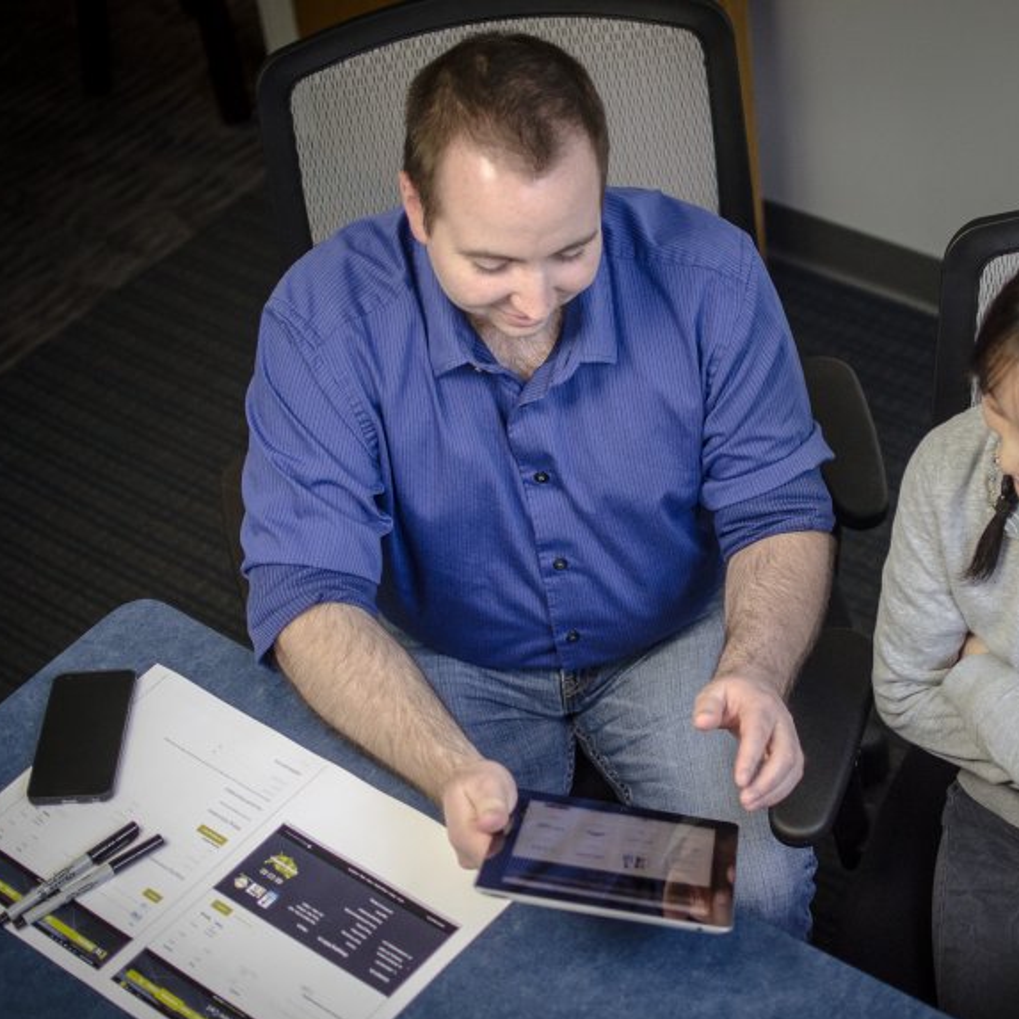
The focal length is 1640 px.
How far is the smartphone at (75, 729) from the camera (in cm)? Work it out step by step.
Edge pixels: (95, 670), (68, 803)
Real size parallel to the image plane ≈ 12.8 cm
Size in pixels = √((95 − 68)² + (803 − 670)²) = 136 px
Distance = focal length × real size ÷ size in pixels = 1640 × 12.8 ÷ 136 = 154.4 cm
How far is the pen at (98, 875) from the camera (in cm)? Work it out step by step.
Edge pixels: (13, 925), (163, 837)
Real size parallel to the image plane ≈ 15.0 cm
Size in pixels = √((163 − 13)² + (925 − 837)²) = 174 px
Distance = focal length × real size ÷ size in pixels = 1640 × 15.0 ÷ 174 = 141.4 cm
